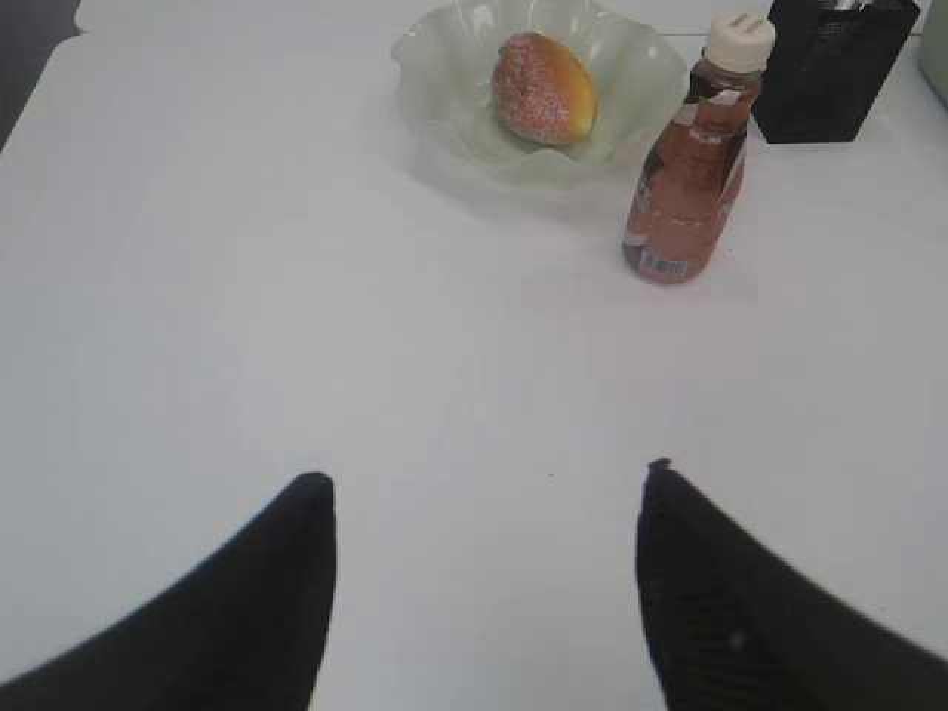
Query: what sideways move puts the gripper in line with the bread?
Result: Right: 4.3 centimeters
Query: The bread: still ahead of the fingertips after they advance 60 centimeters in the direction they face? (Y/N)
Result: N
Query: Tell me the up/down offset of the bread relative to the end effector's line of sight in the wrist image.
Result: Up: 4.8 centimeters
